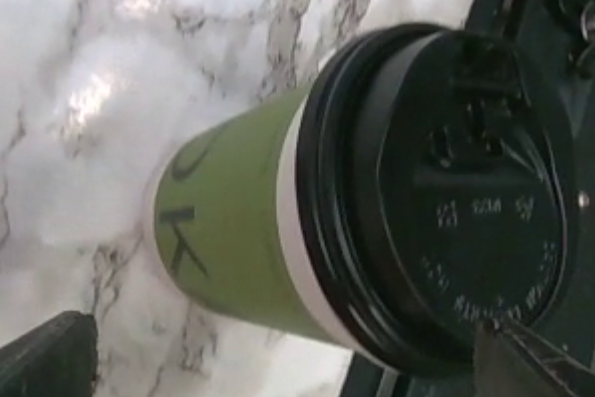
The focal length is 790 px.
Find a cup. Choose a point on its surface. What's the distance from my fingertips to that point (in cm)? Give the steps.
Where the fingertips would meet: pixel (282, 331), depth ≈ 14.9 cm
Cup: pixel (379, 211), depth ≈ 16.5 cm
Ahead = object depth − fingertip depth = 16.5 − 14.9 = 1.6 cm
Right of the fingertips ≈ 2.0 cm
Down from the fingertips ≈ -2.3 cm
Distance = √(ahead² + right² + down²) = √(1.6² + 2.0² + (-2.3)²) = 3.4 cm
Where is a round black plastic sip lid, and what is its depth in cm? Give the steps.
Position in the image: (437, 157)
Opposite edges: (435, 29), (435, 371)
Apparent size = 371 − 29 = 342 px
Actual size ≈ 7.9 cm
Distance from the camera = focal length × actual size / apparent size = 790 × 7.9 / 342 = 18.2 cm
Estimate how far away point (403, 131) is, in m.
0.17
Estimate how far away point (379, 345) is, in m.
0.18
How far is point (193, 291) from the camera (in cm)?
25.7
